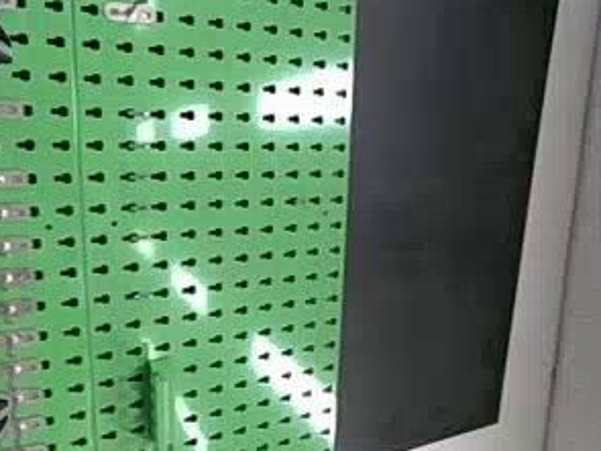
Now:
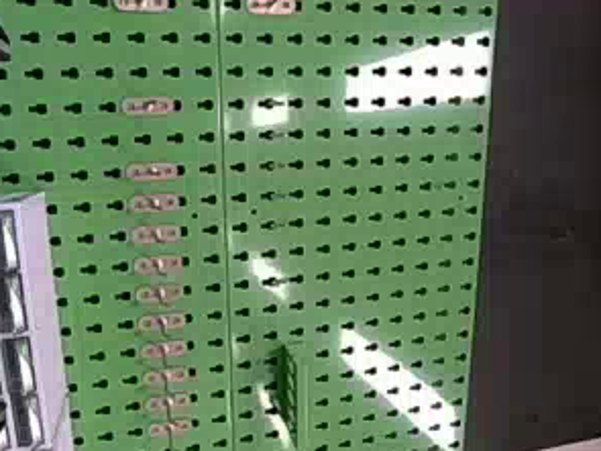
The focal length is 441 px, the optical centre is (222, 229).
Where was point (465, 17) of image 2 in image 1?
[325, 41]
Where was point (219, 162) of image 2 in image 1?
[75, 171]
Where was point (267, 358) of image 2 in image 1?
[132, 374]
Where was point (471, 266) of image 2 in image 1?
[336, 279]
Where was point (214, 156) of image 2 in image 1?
[70, 165]
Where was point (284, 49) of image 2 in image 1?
[145, 59]
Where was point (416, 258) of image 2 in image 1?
[283, 271]
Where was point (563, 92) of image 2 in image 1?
[419, 118]
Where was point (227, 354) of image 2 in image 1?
[87, 370]
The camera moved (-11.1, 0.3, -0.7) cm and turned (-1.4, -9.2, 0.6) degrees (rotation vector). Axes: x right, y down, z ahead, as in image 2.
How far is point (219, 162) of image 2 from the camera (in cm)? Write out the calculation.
In image 1: (75, 171)
Lens distortion: small
With the camera's turn undone = (75, 171) rotated by (1.4, 9.2, -0.6) degrees = (149, 164)
Parallax in x = 149 - 219 = -70 px
Pixels from centre = 149 - 222 = -73 px
Depth = (focal length · move right - pixels from centre · move ahead) / parallax = (441 · (-11.1) - (-73) · (-0.7)) / (-70) = (-4895.1 - 51.1) / (-70) = -4946.2 / (-70) = 70.7 cm
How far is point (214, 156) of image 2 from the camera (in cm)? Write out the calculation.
In image 1: (70, 165)
Lens distortion: small
With the camera's turn undone = (70, 165) rotated by (1.4, 9.2, -0.6) degrees = (145, 158)
Parallax in x = 145 - 214 = -69 px
Pixels from centre = 145 - 222 = -77 px
Depth = (focal length · move right - pixels from centre · move ahead) / parallax = (441 · (-11.1) - (-77) · (-0.7)) / (-69) = (-4895.1 - 53.9) / (-69) = -4949 / (-69) = 71.7 cm
